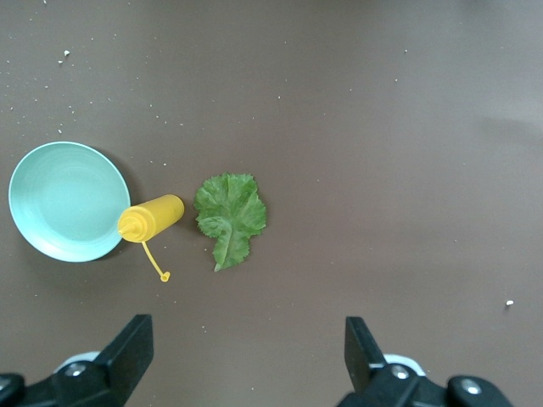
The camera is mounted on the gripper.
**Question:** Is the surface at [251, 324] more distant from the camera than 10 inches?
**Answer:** yes

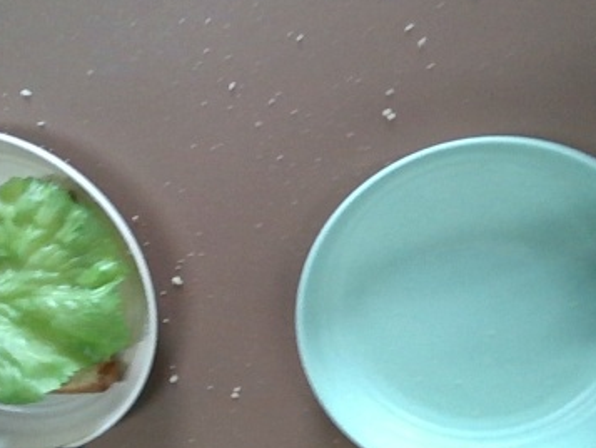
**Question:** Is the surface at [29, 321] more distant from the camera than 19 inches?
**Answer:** no

